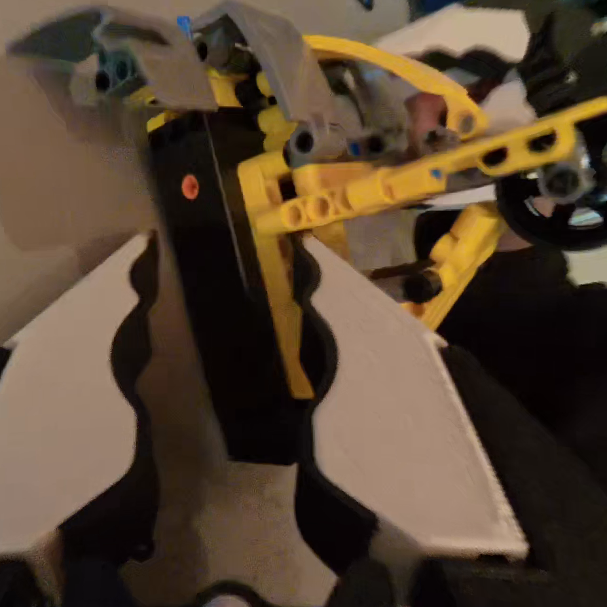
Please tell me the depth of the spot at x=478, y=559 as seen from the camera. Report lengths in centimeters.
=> Somewhere near 6.7 cm.
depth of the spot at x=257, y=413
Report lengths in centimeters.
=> I'd say 14.6 cm.
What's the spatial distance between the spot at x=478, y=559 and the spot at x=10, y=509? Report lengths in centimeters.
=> Close to 5.7 cm.
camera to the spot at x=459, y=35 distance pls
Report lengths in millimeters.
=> Looks like 234 mm.
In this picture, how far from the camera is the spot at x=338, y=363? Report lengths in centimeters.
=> It's roughly 9.3 cm from the lens.
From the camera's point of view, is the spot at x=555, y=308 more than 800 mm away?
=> no
